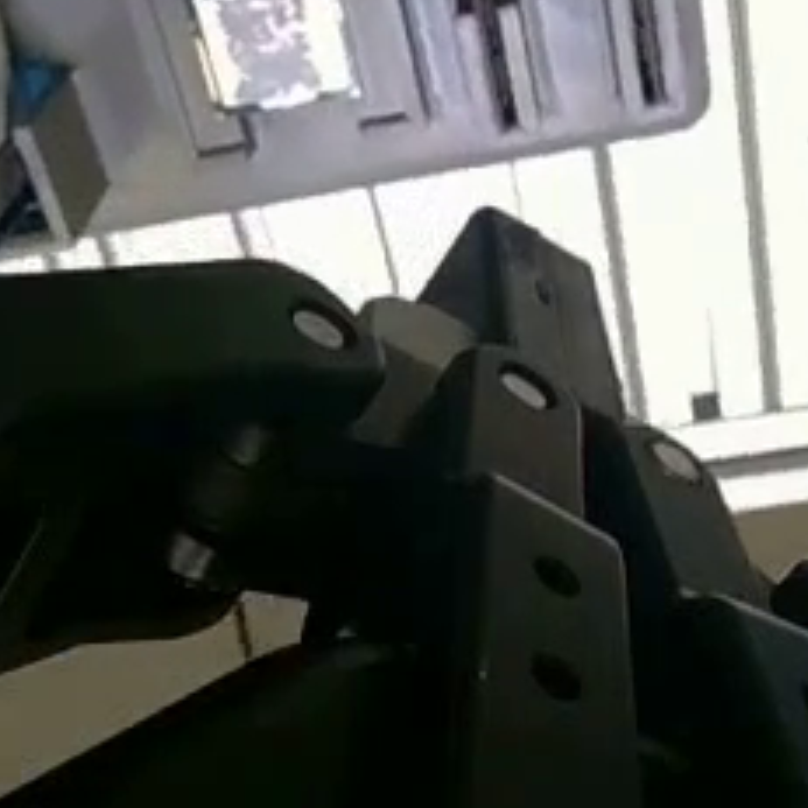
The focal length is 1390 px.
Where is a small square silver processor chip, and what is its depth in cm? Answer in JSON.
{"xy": [271, 19], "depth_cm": 33.2}
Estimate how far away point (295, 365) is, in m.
0.105
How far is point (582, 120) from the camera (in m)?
0.356
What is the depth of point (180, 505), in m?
0.104
